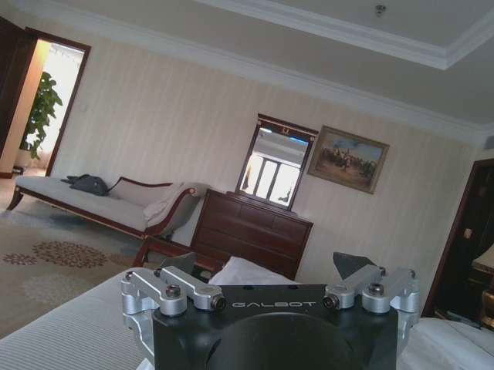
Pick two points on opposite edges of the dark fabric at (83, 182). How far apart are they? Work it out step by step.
Physical span ≈ 46.0 cm
Opposite edges: (67, 177), (107, 189)
Span in the image = √((107 − 67)² + (189 − 177)²) = 42 px
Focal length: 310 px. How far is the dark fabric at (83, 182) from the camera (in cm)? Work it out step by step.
Depth = focal length × physical span ÷ span in the image = 310 × 46.0 ÷ 42 = 339.5 cm
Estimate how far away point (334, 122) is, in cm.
342.1
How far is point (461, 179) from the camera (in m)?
3.300
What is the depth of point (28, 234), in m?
2.589
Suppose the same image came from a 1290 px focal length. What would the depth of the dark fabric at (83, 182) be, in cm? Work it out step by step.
Depth = focal length × physical span ÷ span in the image = 1290 × 46.0 ÷ 42 = 1412.9 cm
